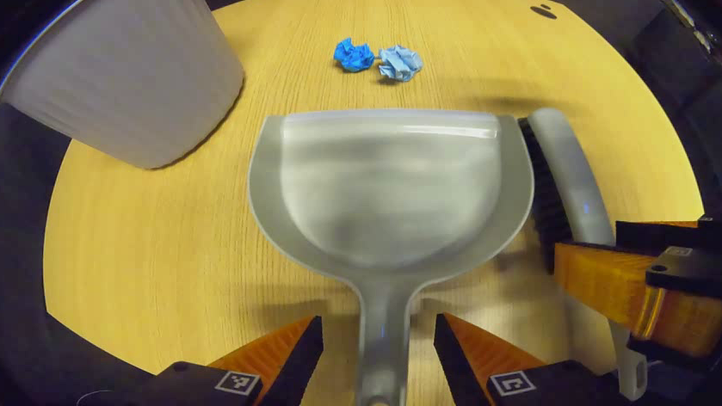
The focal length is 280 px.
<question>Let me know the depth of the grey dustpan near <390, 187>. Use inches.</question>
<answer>~7.3 inches</answer>
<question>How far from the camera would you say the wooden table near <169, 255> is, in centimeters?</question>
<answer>~20.2 centimeters</answer>
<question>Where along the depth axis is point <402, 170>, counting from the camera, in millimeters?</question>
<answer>~188 millimeters</answer>
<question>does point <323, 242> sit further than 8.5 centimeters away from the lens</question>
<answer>yes</answer>
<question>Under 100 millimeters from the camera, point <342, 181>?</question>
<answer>no</answer>
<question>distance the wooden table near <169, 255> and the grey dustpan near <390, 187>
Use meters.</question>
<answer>~0.205 meters</answer>
